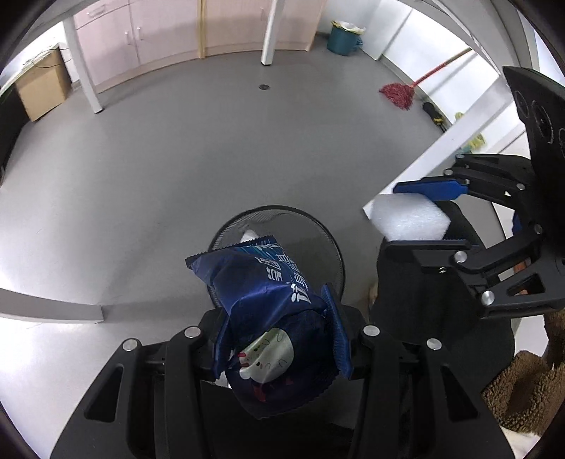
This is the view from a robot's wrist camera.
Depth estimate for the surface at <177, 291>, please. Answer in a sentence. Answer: The surface at <177, 291> is at a depth of 59.2 cm.
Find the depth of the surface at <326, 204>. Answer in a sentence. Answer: The z-distance from the camera to the surface at <326, 204> is 78.9 cm.
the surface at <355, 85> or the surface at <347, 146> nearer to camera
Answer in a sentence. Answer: Between the surface at <355, 85> and the surface at <347, 146>, the one closer to the camera is the surface at <347, 146>.
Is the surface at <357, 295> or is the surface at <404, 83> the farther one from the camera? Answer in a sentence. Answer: Between the surface at <404, 83> and the surface at <357, 295>, the one that lies farther from the camera is the surface at <404, 83>.
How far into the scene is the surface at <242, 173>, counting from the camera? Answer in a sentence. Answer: From the viewpoint of this photo, the surface at <242, 173> is 76.2 cm away.
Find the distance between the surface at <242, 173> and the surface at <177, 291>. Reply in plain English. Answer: Straight-line distance, the surface at <242, 173> to the surface at <177, 291>: 46.1 cm.
